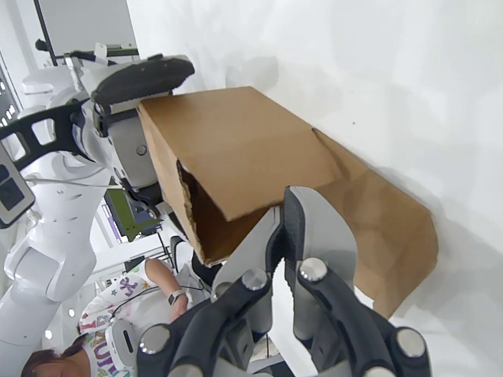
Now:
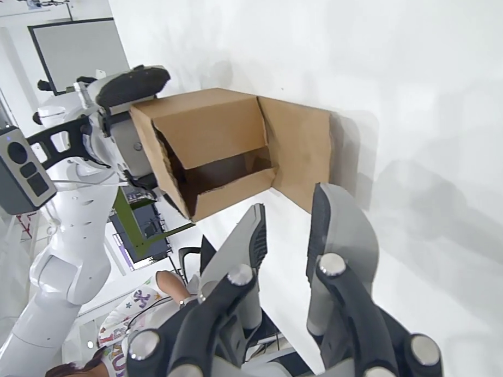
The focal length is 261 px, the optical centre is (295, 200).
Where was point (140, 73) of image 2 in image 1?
[156, 65]
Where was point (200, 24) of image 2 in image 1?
[239, 2]
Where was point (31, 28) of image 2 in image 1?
out of view
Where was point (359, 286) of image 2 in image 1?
on the gripper
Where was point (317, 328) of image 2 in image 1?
on the gripper
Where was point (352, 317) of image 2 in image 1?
on the gripper
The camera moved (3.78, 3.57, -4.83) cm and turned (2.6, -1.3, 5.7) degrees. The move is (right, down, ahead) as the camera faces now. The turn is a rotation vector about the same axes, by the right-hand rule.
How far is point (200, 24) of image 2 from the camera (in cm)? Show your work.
Match in image 1: (239, 2)
Lens distortion: too large to triangulate
Depth ≈ 22.5 cm
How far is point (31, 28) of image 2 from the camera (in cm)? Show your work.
Match in image 1: out of view, so can't triangulate
Depth ≈ 112.9 cm
